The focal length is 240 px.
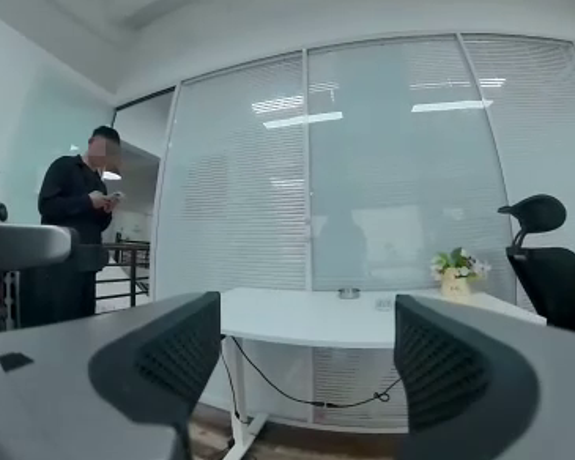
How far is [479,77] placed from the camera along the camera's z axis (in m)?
0.98

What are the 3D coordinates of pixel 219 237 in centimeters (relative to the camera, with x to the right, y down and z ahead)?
(-41.1, 4.9, 143.8)

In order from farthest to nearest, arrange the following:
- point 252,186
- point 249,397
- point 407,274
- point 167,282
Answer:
point 167,282
point 252,186
point 407,274
point 249,397

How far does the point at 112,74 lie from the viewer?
195.2 centimetres

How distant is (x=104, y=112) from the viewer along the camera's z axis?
1.88 meters

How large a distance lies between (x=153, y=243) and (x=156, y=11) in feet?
8.48

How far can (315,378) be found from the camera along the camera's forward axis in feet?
3.81

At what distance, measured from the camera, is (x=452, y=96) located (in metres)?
1.04

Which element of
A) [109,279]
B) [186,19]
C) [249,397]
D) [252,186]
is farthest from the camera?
[109,279]

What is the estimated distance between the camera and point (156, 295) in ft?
5.14

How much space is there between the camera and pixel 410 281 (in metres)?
1.11

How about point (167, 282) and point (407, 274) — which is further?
point (167, 282)

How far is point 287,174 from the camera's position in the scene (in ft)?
4.37

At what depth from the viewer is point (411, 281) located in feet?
3.63

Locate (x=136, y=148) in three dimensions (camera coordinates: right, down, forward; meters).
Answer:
(-1.453, -0.713, 1.969)

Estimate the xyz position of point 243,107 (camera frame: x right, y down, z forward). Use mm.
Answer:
(-314, -822, 1467)

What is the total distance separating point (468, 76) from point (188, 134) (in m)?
1.95

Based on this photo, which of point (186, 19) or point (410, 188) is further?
point (186, 19)

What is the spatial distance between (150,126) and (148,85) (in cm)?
42.4

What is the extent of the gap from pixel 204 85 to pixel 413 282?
1.97 m

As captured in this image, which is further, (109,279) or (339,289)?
(109,279)

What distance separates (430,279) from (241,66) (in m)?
1.87

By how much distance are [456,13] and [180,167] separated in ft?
7.58
